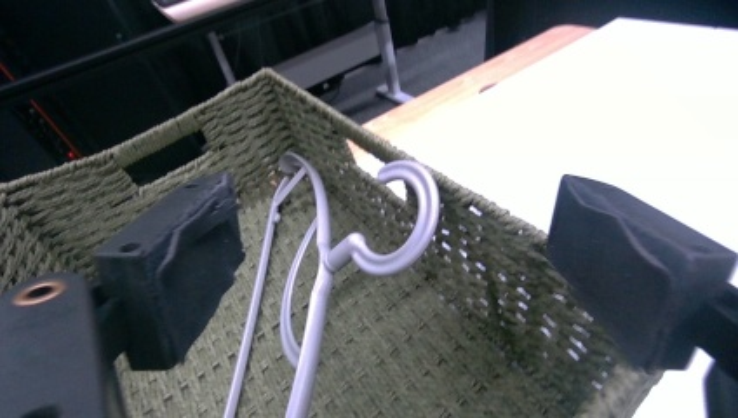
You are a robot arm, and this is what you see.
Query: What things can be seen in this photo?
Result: A basket, grey hangers, a white tabletop and black gripper fingers
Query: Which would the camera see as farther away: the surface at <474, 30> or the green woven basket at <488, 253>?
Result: surface at <474, 30>
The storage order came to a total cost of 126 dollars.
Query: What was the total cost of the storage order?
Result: 126 dollars
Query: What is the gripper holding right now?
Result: Nothing; its fingers are open
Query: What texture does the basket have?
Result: It has a woven texture, like braided cord.
